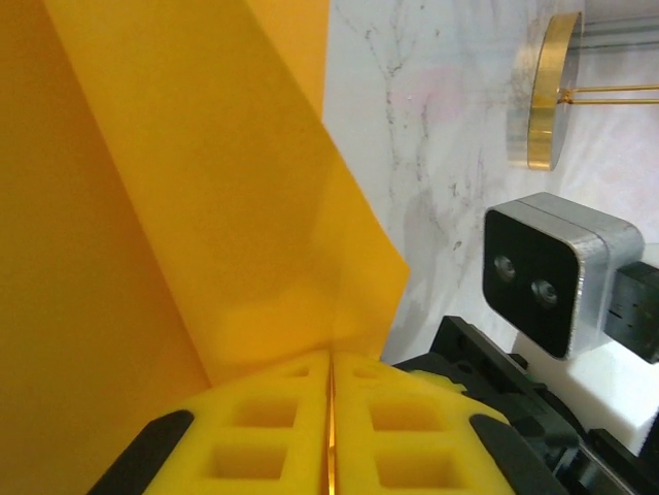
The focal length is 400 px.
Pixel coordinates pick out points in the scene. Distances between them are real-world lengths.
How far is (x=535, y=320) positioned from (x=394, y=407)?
8.5 cm

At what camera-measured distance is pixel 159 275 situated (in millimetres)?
80

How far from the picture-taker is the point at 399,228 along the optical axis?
0.568 ft

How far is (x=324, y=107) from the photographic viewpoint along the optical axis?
0.12m

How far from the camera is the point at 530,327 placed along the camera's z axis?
13.6 cm

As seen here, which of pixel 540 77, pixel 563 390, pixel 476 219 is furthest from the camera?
pixel 540 77

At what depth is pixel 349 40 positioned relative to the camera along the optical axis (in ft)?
0.39

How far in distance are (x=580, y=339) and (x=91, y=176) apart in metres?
0.13

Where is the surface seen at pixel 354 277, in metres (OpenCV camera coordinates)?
(0.007, 0.008, 0.102)

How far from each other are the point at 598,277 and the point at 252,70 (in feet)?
0.35

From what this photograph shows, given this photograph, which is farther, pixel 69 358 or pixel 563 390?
pixel 563 390

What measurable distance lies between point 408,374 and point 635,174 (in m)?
0.70

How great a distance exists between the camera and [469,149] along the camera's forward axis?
235mm

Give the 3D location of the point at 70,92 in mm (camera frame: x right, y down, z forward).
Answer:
(-39, -23, 61)

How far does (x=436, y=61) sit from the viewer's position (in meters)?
0.17

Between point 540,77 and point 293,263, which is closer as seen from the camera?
point 293,263

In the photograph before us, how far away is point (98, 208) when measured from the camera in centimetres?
6.8

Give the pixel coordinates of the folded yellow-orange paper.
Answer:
(207, 206)
